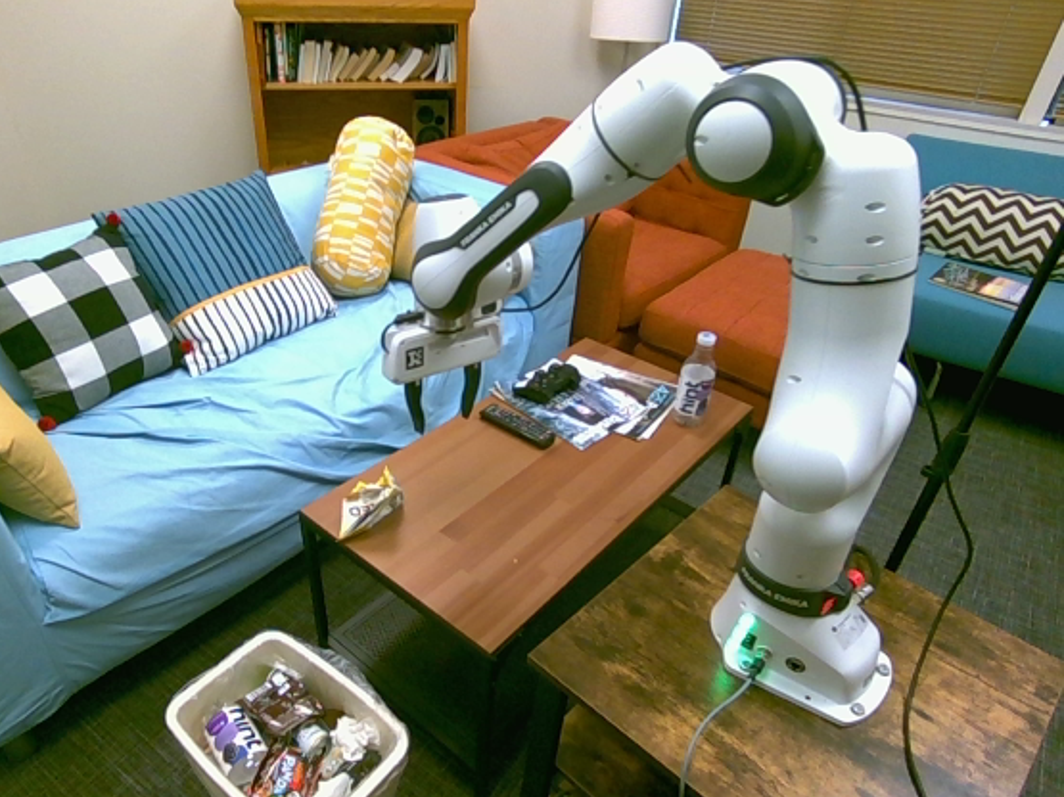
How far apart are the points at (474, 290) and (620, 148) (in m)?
0.241
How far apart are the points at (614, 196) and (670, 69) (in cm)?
14.1
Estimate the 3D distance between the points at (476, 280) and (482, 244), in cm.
4.8
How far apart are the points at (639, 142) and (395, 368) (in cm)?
46.1
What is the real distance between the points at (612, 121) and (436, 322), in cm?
39.3
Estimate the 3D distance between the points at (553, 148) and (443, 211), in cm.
21.8
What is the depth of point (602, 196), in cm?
83.2
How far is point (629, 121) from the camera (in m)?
0.764
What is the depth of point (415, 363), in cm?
110.0
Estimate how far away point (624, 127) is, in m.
0.769
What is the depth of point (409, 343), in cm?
108.1
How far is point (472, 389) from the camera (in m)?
1.196
